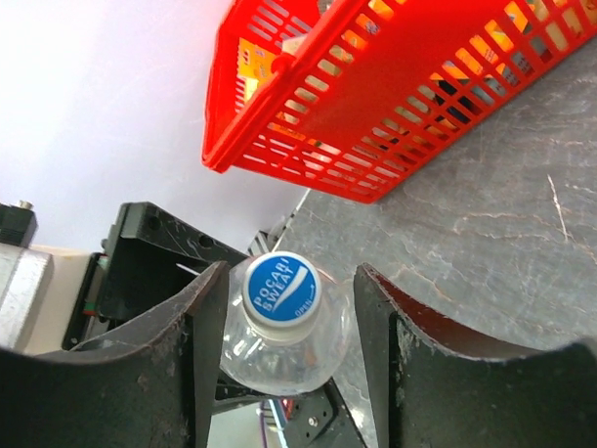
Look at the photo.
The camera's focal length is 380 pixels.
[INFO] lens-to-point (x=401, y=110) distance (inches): 16
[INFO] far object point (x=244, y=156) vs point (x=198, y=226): point (x=198, y=226)
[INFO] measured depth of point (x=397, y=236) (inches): 19
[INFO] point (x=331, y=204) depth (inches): 24
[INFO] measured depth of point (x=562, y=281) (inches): 12
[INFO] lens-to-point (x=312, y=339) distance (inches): 6
